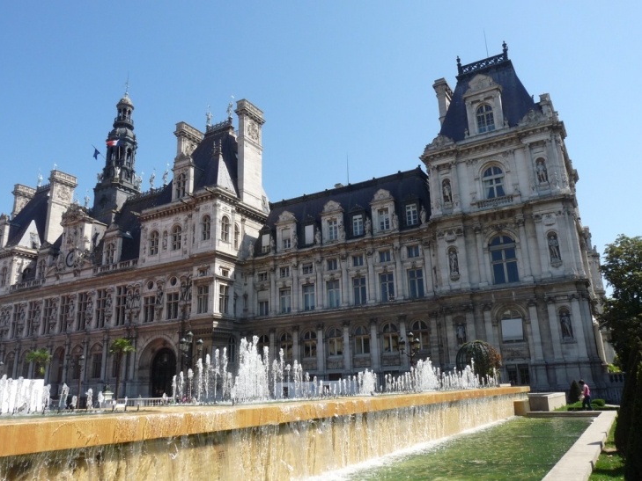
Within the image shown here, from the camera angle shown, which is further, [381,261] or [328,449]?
[381,261]

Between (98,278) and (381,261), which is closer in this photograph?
(381,261)

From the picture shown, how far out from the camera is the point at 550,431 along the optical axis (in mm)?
17210

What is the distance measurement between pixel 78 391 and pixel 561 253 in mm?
42404

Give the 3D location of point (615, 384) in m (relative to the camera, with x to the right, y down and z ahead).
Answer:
(18.27, 8.97, 31.67)

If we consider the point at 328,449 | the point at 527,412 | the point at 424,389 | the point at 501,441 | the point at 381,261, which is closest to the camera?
the point at 328,449

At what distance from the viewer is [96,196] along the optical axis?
6560cm

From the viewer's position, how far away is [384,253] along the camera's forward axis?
1689 inches

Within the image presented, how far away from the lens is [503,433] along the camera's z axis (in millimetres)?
17068

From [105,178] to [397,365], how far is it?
46.6m

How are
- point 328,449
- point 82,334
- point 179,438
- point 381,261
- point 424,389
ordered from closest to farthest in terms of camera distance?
1. point 179,438
2. point 328,449
3. point 424,389
4. point 381,261
5. point 82,334

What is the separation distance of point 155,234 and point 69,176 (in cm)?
2754

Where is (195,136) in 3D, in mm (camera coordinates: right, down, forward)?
(-14468, -12021, 58957)

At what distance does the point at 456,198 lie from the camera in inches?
1528

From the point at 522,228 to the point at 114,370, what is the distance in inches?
1555

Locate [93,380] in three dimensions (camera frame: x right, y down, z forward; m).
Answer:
(-22.65, 13.96, 50.79)

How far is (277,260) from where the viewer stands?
47.7 m

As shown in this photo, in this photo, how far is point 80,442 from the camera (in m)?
5.92

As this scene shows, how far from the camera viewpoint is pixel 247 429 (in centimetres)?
882

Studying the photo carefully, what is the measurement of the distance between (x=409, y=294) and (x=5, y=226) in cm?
5440

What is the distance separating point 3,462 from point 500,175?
37.5 m

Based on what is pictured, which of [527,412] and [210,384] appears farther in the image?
[210,384]

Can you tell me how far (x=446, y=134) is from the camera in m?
42.0
